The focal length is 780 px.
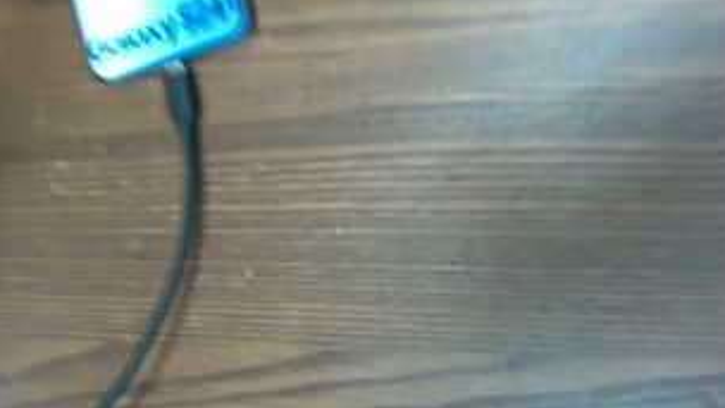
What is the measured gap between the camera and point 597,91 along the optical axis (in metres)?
0.257

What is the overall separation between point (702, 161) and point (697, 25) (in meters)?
0.042

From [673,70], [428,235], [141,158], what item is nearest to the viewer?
[673,70]

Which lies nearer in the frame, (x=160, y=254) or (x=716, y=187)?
(x=716, y=187)

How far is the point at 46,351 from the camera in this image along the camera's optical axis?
346 mm

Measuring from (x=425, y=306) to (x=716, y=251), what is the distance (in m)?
0.097

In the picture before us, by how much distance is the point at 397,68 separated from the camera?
0.276 m

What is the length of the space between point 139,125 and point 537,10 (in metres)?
0.161

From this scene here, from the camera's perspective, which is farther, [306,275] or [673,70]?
[306,275]

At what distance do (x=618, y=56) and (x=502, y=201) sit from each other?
0.060 meters

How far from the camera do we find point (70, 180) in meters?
0.327

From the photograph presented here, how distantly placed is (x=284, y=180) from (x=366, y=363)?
3.01 inches

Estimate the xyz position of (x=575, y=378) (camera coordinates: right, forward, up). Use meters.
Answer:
(0.072, 0.274, -0.060)

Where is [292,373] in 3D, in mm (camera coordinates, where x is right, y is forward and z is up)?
(-28, 308, -67)

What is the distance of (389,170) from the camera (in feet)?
0.927

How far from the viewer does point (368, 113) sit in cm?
28.2

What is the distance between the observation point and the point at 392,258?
287 millimetres

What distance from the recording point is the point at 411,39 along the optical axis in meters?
0.273

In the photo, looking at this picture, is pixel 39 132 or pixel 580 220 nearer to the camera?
pixel 580 220

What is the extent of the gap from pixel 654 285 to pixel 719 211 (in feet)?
0.101

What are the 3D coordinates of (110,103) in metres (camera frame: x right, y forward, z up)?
(-0.105, 0.315, 0.042)

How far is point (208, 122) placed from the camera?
302 mm

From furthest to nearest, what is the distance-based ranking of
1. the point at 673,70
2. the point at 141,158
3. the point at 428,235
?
the point at 141,158, the point at 428,235, the point at 673,70
